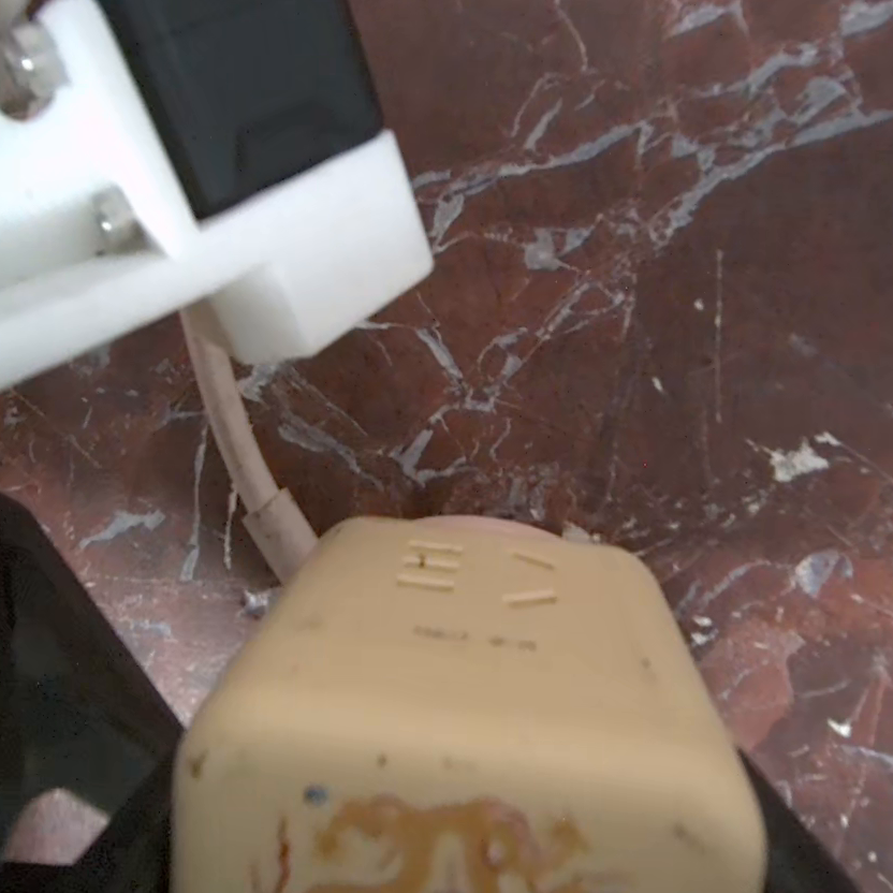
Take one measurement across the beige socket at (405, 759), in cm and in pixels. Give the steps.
Real size ≈ 5.4 cm
Opposite edges: (178, 759), (737, 759)
Size in the image = 737 − 178 = 559 px
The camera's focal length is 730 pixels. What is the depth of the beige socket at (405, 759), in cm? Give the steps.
Depth = focal length × real size ÷ size in the image = 730 × 5.4 ÷ 559 = 7.1 cm
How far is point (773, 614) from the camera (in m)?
0.159
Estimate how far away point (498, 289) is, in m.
0.165
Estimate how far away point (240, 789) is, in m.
0.067
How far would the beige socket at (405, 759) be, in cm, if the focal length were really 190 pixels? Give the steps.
Depth = focal length × real size ÷ size in the image = 190 × 5.4 ÷ 559 = 1.8 cm
